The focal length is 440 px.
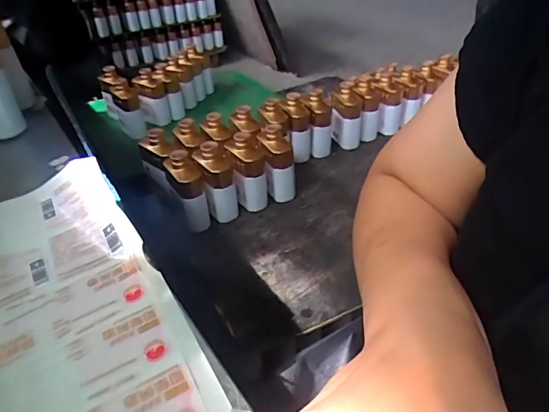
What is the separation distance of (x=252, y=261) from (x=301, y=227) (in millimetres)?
154

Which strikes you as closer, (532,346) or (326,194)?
(532,346)

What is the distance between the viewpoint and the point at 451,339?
16.3 cm

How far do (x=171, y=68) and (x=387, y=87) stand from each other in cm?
70.6

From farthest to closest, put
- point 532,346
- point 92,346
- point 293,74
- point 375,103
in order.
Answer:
point 293,74 > point 375,103 > point 92,346 > point 532,346

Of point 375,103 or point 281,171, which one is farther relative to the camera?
point 375,103

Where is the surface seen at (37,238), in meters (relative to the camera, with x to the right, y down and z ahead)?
(-0.248, 0.034, 0.466)

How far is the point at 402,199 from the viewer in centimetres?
28.6

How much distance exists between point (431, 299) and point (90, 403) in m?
0.257

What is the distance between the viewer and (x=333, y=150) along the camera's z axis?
122.6 cm

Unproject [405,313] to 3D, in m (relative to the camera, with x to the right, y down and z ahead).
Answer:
(0.056, 0.046, 0.187)

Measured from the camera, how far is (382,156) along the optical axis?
0.330m

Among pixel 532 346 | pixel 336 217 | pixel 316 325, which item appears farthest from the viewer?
pixel 336 217

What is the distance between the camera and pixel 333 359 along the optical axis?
39.5cm

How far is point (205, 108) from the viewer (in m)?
1.687

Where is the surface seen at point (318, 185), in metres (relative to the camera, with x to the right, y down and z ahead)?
(0.110, -0.051, 1.101)

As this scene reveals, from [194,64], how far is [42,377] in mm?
1407

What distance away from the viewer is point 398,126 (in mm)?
1287

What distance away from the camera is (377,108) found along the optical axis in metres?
1.233

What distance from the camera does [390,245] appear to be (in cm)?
24.5

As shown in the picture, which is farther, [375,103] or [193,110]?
[193,110]

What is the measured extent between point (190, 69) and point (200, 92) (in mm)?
94

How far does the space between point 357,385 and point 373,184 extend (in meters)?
0.194
